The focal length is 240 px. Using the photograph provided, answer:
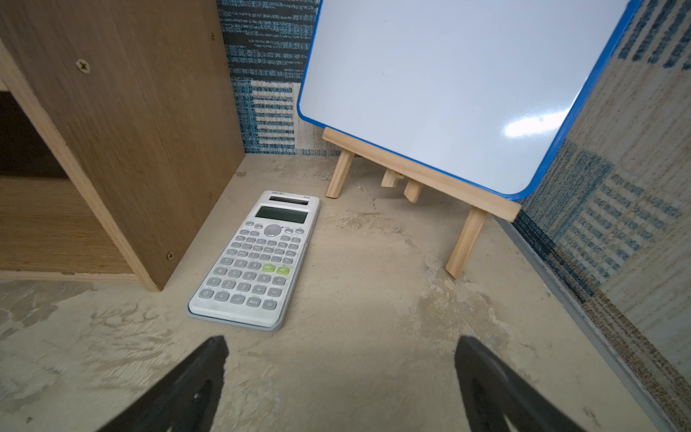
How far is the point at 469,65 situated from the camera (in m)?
0.222

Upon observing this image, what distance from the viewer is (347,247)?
284mm

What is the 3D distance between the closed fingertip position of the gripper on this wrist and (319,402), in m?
0.105

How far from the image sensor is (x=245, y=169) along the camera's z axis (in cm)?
40.0

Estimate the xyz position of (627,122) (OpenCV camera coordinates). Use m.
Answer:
(0.297, -0.089, 0.251)

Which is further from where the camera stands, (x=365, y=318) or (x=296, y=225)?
(x=296, y=225)

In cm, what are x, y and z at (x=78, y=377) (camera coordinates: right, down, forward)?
(-18.8, 10.8, 17.3)

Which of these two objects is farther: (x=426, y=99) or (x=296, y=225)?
(x=296, y=225)

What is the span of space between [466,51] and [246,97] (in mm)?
353

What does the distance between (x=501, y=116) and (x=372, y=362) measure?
0.222m

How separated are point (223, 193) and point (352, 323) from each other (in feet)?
0.822

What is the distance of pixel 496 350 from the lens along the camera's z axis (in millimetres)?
205

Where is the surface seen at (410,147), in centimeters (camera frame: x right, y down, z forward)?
(7.4, -6.8, 26.0)

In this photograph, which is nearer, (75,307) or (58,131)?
(58,131)

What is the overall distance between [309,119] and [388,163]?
0.473ft

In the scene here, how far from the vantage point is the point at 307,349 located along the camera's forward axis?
0.197 m

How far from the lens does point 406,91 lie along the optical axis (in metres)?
0.258

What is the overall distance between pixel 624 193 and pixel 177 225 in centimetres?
46.6

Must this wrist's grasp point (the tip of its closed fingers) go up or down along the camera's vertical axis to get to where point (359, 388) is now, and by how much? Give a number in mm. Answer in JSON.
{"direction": "down", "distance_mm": 68}

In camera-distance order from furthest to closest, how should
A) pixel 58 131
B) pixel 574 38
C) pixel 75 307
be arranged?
pixel 75 307 > pixel 574 38 > pixel 58 131

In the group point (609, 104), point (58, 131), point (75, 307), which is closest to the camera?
point (58, 131)

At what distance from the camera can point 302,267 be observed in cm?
25.8

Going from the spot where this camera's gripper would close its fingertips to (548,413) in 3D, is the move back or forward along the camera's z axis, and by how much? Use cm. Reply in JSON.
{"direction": "back", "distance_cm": 3.5}

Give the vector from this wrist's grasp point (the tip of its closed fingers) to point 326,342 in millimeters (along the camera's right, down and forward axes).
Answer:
(-13, 48, 106)

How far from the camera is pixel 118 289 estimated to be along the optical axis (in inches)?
8.90

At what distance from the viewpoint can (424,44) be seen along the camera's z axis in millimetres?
244

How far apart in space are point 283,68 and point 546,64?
357 mm
